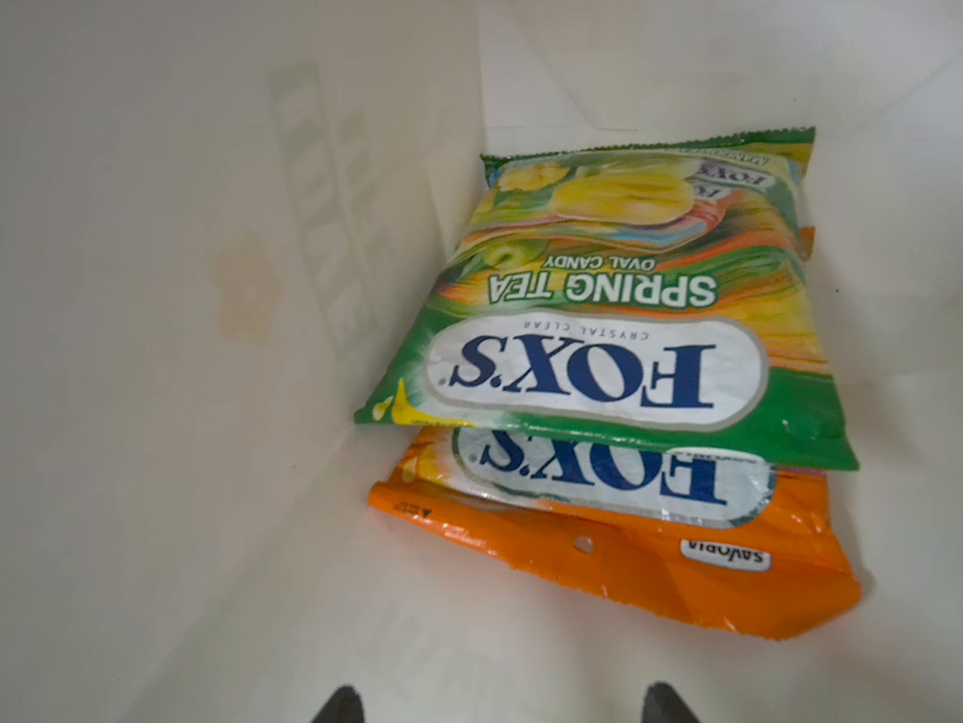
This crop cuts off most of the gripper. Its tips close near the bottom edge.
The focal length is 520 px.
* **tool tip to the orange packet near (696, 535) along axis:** 6 centimetres
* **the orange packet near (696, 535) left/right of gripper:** right
